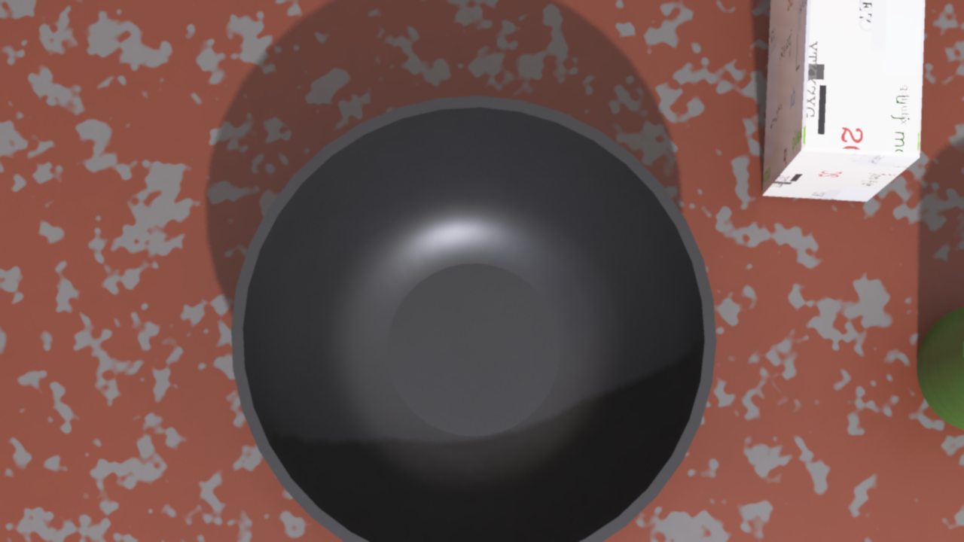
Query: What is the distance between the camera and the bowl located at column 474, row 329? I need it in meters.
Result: The camera sees the bowl located at column 474, row 329 at a depth of 0.602 meters.
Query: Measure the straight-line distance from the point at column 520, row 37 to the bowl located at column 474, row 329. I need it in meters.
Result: The Euclidean distance from the point at column 520, row 37 to the bowl located at column 474, row 329 measures 0.084 meters.
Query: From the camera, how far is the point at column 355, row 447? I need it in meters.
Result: The distance between the lens and the point at column 355, row 447 is 0.589 meters.
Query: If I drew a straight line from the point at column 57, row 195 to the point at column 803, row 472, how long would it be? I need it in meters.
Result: The actual distance between the point at column 57, row 195 and the point at column 803, row 472 is close to 0.220 meters.
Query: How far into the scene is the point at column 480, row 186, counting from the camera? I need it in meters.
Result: From the lens, the point at column 480, row 186 is about 0.595 meters away.
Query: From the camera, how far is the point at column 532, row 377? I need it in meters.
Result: From where the picture was taken, the point at column 532, row 377 is about 0.601 meters away.
